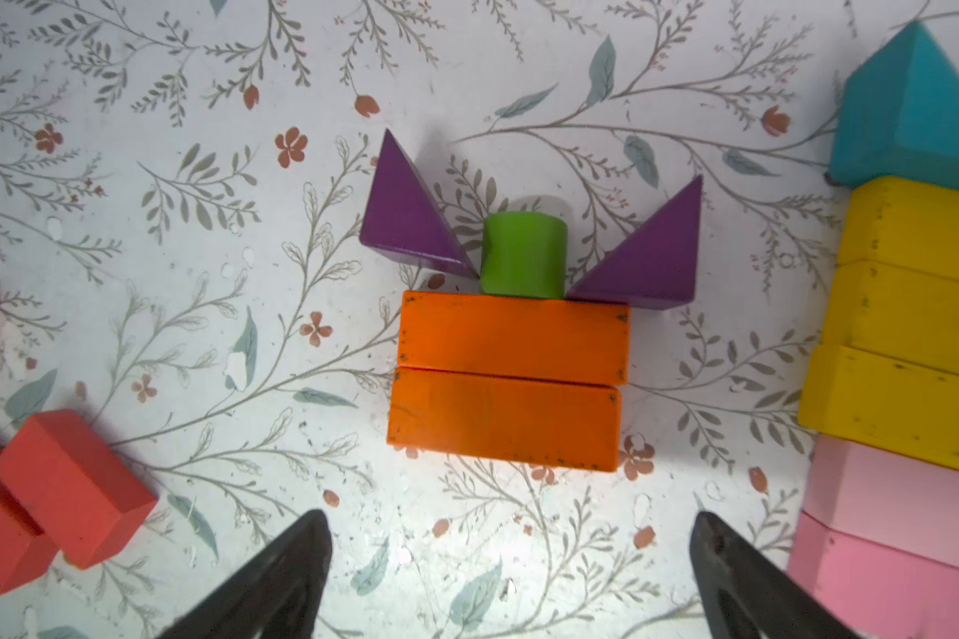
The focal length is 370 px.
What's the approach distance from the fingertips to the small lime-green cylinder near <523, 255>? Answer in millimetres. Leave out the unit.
76
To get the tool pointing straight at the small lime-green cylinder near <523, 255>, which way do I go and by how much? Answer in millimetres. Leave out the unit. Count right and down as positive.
[+3, -46]
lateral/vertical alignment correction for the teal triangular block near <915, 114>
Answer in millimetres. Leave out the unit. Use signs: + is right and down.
[+130, -91]
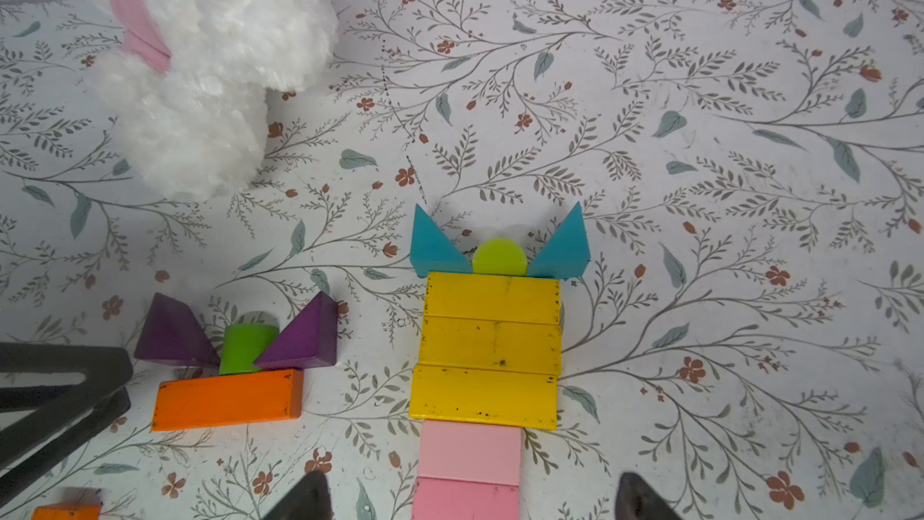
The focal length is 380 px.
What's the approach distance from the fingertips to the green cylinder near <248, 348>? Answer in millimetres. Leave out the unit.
142
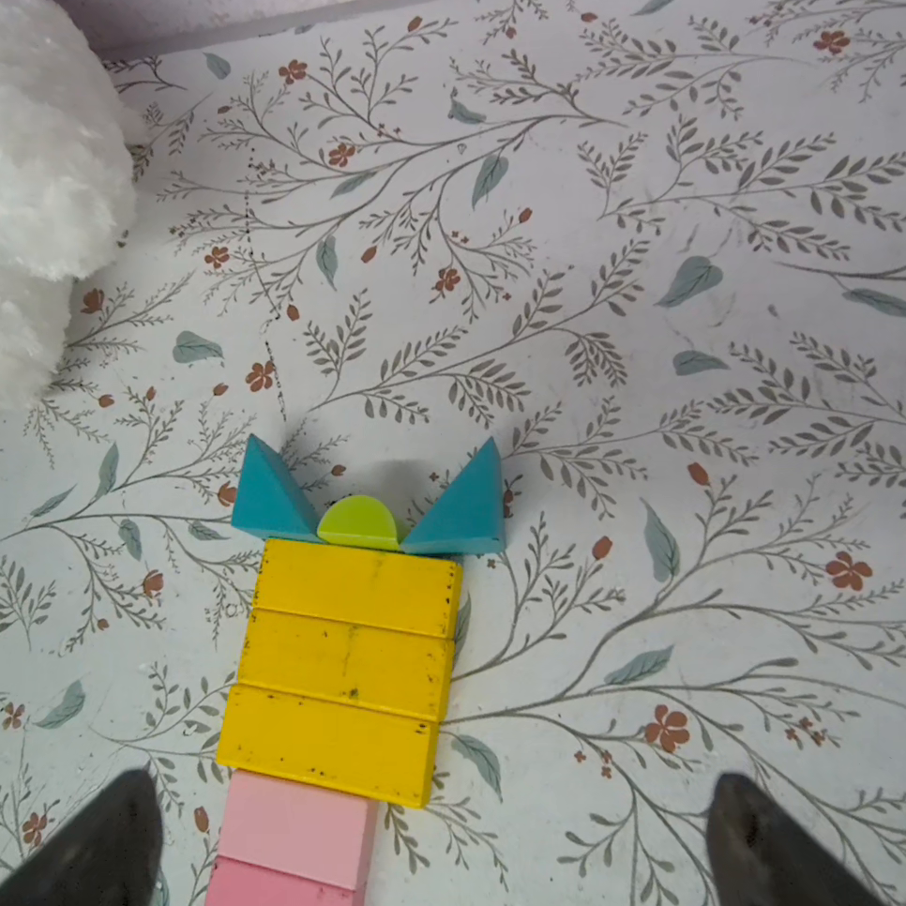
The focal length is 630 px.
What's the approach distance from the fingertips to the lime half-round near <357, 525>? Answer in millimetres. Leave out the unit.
159
